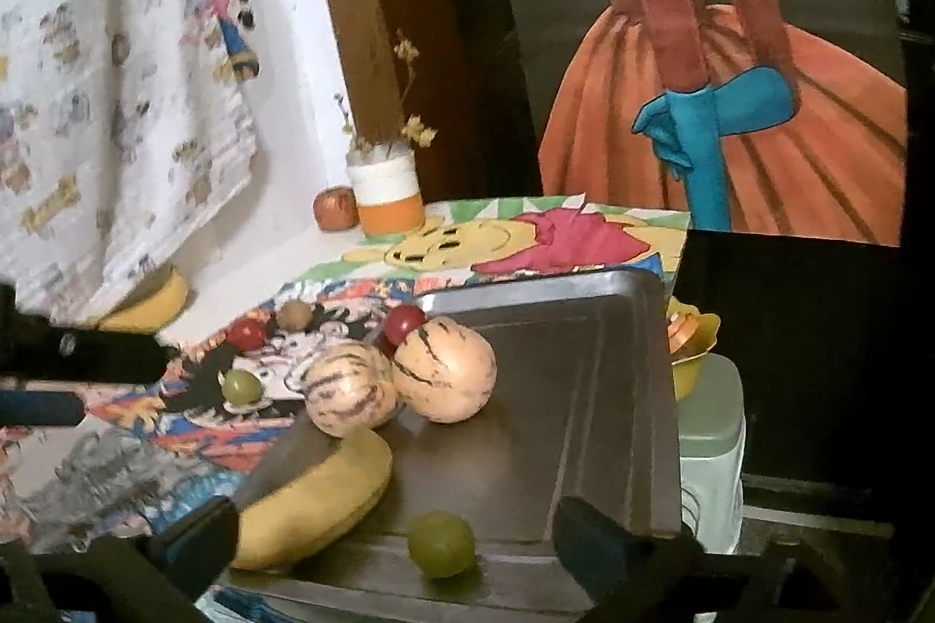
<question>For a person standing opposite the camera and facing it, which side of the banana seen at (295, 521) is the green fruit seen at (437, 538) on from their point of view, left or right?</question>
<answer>Left.</answer>
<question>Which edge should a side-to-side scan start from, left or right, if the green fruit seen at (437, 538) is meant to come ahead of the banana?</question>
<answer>Right.</answer>
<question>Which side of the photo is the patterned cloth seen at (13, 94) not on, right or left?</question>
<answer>Right.</answer>
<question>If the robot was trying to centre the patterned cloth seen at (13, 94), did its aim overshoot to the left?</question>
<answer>No.</answer>
